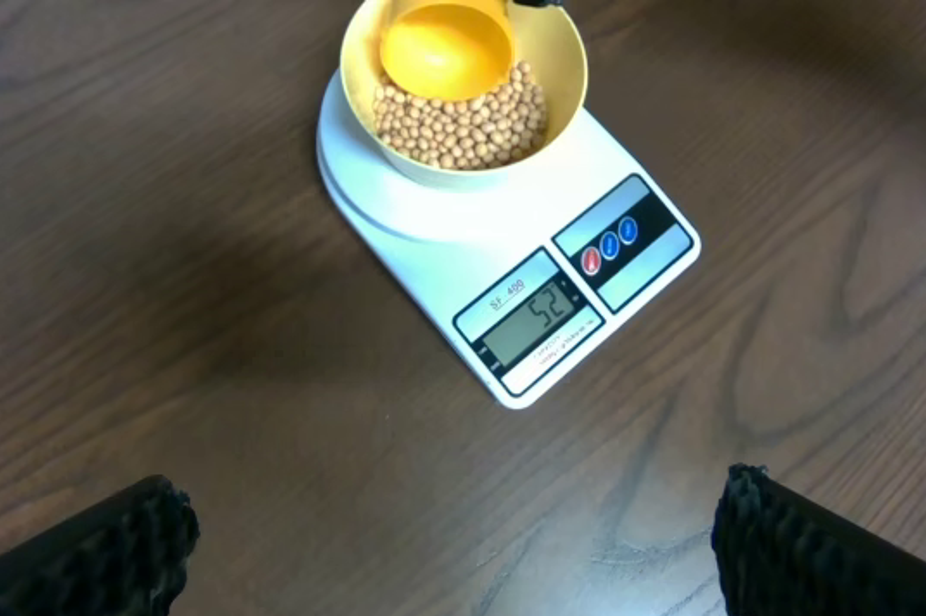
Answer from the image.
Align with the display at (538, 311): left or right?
right
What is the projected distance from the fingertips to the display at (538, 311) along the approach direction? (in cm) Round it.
20
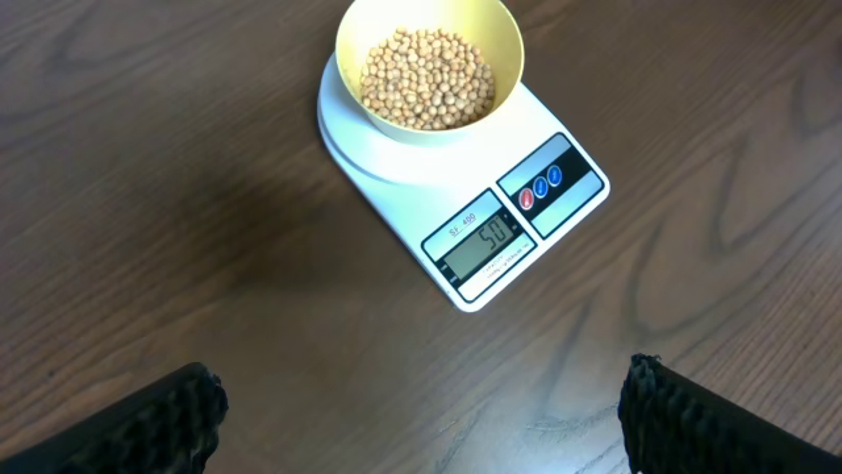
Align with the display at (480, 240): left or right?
right
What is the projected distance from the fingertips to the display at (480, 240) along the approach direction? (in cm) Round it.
20
